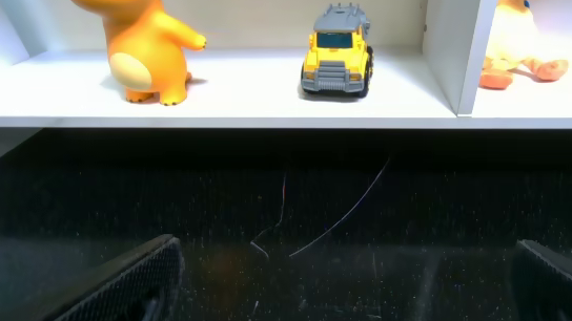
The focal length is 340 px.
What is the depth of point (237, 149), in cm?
44.2
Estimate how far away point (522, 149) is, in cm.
42.2
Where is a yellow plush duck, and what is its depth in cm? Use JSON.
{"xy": [516, 24], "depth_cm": 33.9}
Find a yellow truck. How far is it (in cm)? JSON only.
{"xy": [334, 51], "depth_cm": 30.7}
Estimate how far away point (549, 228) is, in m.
0.310
